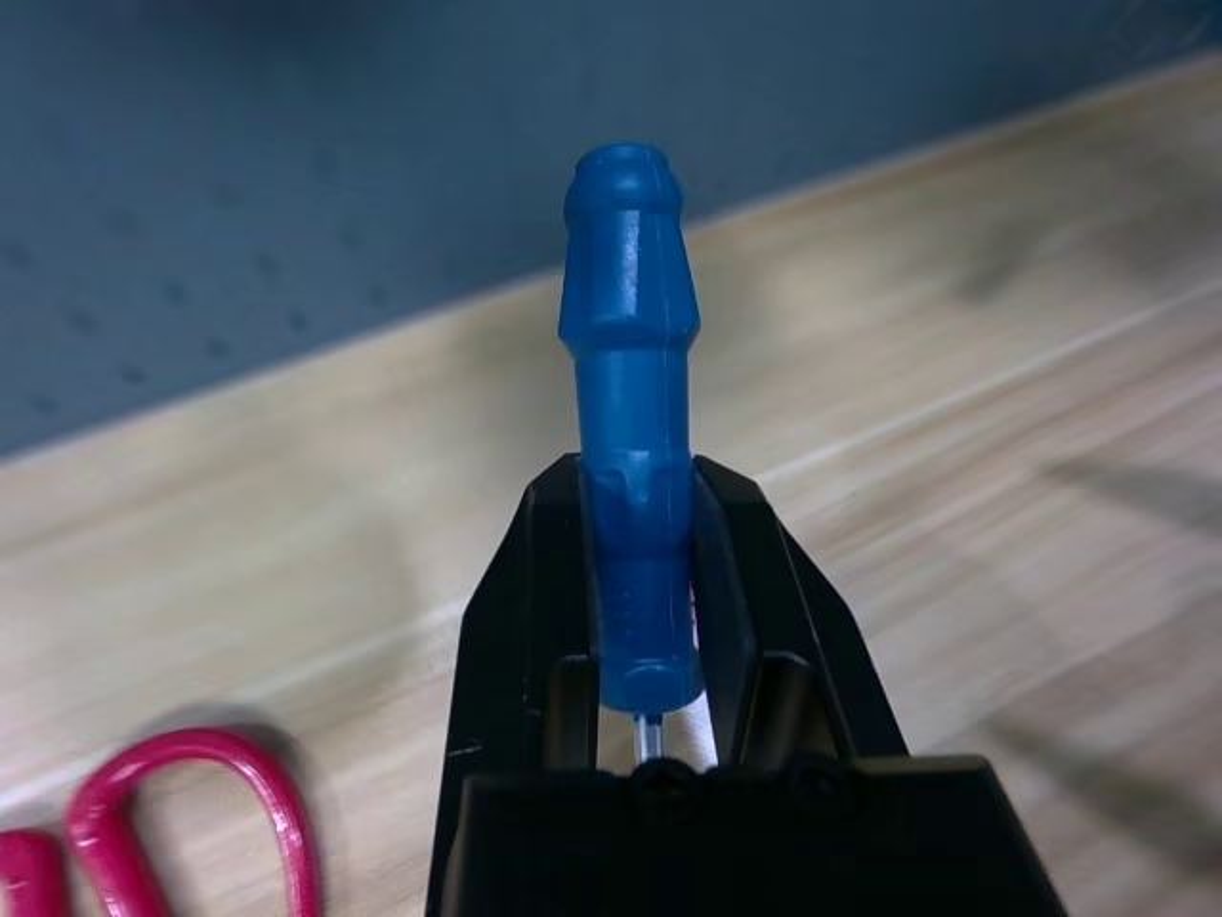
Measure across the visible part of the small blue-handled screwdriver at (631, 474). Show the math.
True span: about 9.2 cm
Endpoints: (626, 145), (635, 715)
Span in pixels = sqrt((635 - 626)^2 + (715 - 145)^2) = 570 px
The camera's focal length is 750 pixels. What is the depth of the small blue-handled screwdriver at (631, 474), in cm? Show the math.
Depth = focal length * true span / span in pixels = 750 * 9.2 / 570 = 12.1 cm
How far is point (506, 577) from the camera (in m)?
0.097
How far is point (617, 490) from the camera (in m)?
0.119
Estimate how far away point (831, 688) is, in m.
0.082
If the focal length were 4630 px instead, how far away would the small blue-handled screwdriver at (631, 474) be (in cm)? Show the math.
Depth = focal length * true span / span in pixels = 4630 * 9.2 / 570 = 74.7 cm
